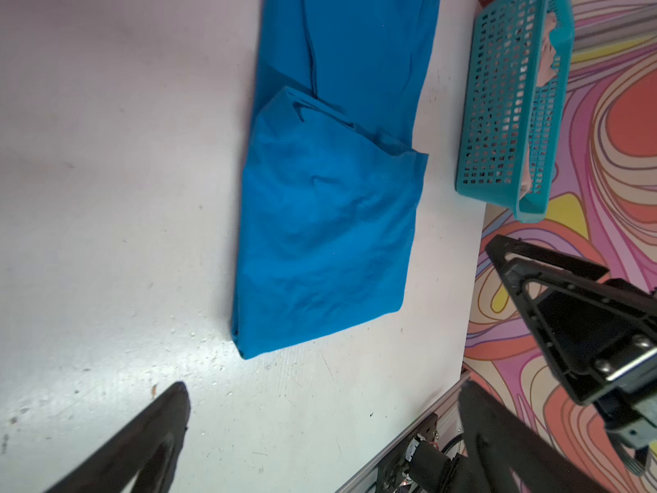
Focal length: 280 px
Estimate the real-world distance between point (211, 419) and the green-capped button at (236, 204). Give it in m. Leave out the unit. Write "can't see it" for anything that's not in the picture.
can't see it
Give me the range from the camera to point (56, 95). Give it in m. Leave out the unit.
0.138
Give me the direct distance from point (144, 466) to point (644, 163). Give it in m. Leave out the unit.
0.799
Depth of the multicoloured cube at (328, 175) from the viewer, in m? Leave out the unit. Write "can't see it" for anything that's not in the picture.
can't see it
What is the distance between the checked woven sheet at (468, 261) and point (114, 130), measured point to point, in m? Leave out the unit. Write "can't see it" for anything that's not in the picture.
can't see it
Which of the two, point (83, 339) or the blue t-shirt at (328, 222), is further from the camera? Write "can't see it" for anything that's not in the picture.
blue t-shirt at (328, 222)
